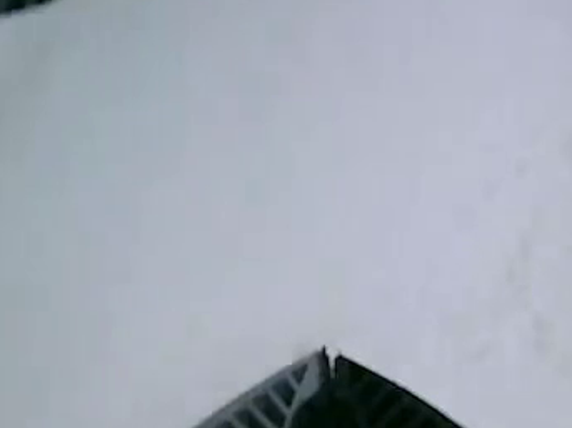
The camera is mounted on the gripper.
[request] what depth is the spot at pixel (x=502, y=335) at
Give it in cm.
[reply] 22.8
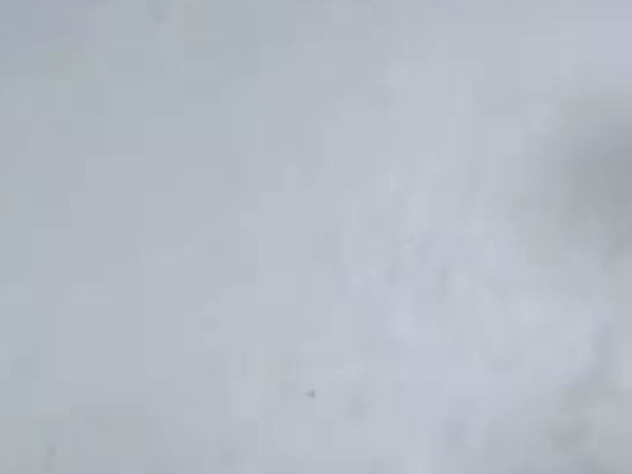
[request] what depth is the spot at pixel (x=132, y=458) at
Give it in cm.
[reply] 22.2
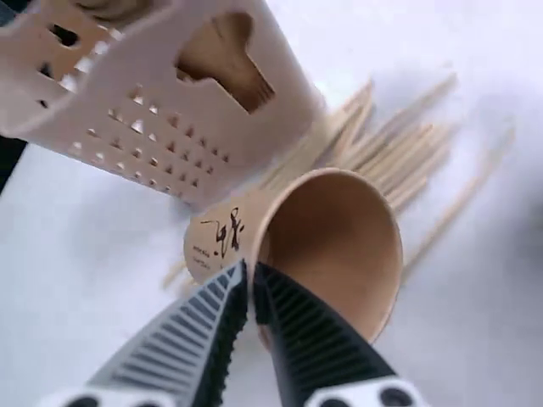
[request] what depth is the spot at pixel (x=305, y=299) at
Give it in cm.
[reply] 11.4
